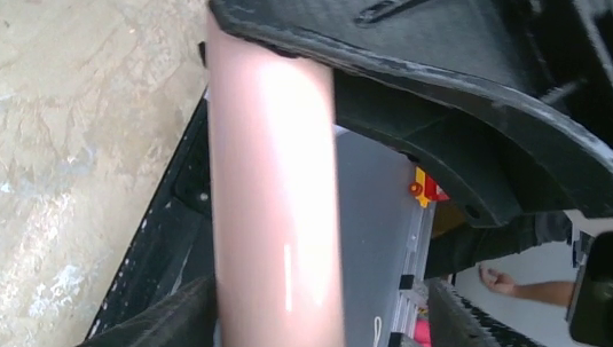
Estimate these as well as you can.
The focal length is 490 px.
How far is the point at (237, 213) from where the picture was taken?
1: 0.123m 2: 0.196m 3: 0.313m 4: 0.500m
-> 1: 0.123m
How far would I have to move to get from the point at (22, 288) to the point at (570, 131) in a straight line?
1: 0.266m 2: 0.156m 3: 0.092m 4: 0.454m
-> 4: 0.454m
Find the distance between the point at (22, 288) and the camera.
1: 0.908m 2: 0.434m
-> 2: 0.434m
